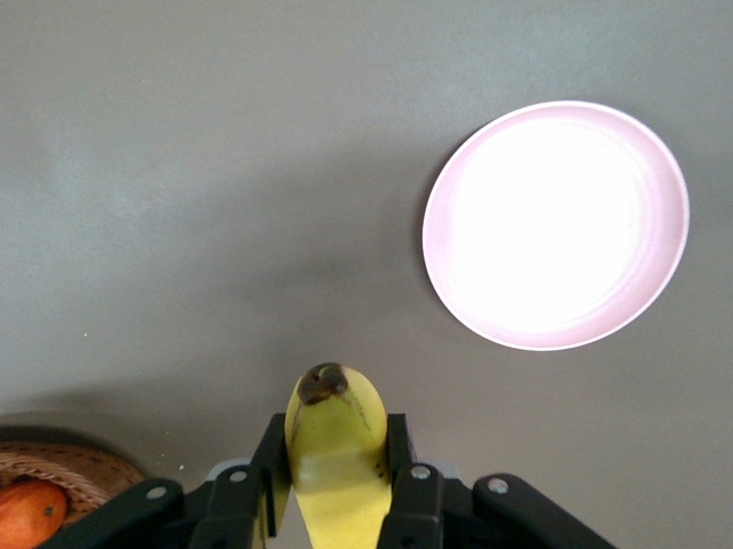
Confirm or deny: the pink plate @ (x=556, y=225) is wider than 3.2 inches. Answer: yes
